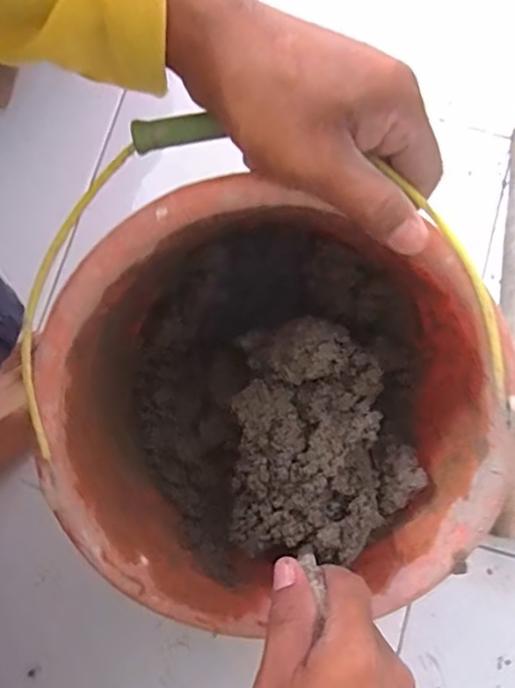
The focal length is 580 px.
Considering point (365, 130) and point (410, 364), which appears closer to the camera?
point (365, 130)

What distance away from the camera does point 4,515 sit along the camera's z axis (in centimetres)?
53.0

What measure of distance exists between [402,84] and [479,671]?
0.486m

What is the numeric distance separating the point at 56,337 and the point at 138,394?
131 mm

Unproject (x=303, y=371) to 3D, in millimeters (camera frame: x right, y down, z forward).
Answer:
(28, 17, 343)

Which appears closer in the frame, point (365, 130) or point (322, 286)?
point (365, 130)

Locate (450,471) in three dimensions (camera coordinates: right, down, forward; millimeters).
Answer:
(128, 84, 377)

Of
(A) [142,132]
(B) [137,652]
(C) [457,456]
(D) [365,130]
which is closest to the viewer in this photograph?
(D) [365,130]

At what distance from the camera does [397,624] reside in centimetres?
51.2

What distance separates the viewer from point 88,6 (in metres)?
0.225

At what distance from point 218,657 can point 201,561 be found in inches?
6.70

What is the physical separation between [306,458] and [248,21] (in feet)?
0.777

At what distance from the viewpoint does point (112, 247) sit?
0.288 meters

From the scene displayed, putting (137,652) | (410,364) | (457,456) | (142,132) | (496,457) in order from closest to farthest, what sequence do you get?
1. (142,132)
2. (496,457)
3. (457,456)
4. (410,364)
5. (137,652)

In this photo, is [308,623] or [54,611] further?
[54,611]

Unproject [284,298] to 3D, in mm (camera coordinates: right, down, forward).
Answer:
(20, -33, 428)

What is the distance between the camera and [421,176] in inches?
10.87

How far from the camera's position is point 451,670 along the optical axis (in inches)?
19.57

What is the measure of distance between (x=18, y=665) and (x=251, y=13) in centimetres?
53.6

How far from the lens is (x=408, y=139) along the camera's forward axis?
258 mm

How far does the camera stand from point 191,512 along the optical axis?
41.6 centimetres

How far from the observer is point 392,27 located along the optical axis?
62.3 cm

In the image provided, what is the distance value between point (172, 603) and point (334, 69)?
1.051 feet
